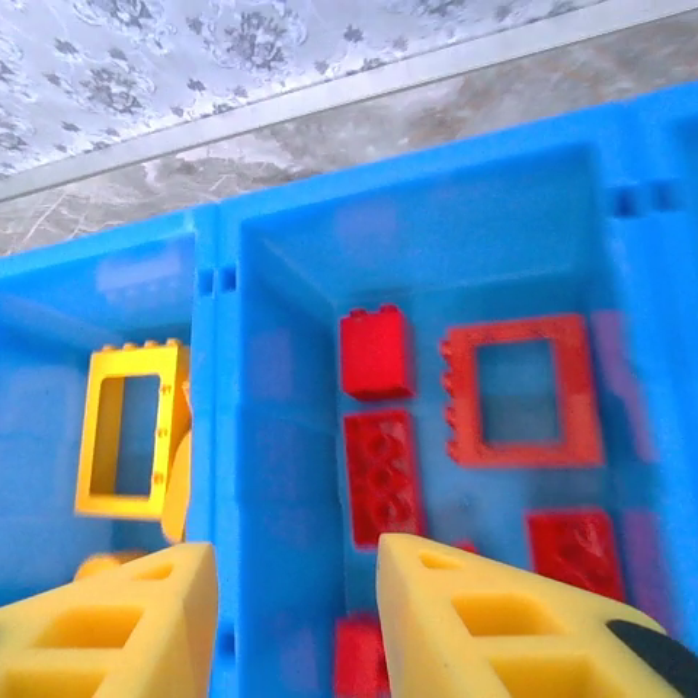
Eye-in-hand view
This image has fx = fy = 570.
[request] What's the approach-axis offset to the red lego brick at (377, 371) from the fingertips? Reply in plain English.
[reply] Counting only the direction the gripper points, the red lego brick at (377, 371) is ahead of the jaw tips by 175 mm.
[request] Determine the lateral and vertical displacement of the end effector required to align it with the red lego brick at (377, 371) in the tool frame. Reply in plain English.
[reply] To line the gripper up with the red lego brick at (377, 371) in its own frame, it should move 42 mm right and 55 mm down.
